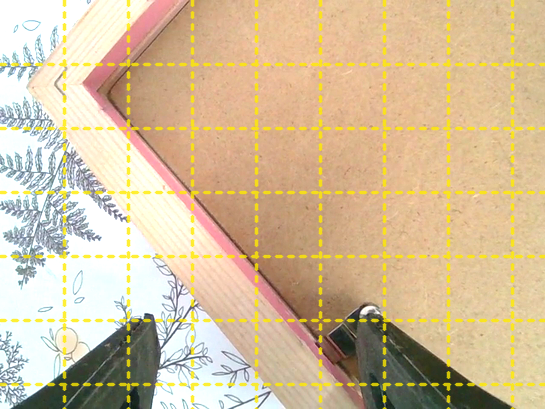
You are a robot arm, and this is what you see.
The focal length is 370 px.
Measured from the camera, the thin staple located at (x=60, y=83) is one hundred nine millimetres away.
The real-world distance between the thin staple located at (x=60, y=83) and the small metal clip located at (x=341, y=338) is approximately one hundred twelve millimetres.
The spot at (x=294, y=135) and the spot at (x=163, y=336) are seventy-nine millimetres apart.
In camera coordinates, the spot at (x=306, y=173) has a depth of one hundred five millimetres.
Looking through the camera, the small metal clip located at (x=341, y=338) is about one hundred millimetres away.
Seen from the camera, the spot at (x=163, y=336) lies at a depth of one hundred twenty-two millimetres.
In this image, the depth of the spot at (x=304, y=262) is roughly one hundred four millimetres.
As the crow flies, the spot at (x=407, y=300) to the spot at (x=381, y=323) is nineteen millimetres.
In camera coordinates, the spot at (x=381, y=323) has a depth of eighty-five millimetres.
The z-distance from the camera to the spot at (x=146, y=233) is one hundred one millimetres.
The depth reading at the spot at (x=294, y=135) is one hundred six millimetres.
